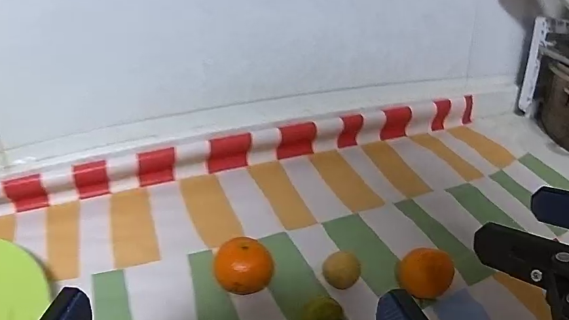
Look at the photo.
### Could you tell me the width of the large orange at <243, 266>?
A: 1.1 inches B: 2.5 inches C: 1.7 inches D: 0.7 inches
C: 1.7 inches

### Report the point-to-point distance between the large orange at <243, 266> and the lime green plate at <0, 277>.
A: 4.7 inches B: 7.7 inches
B: 7.7 inches

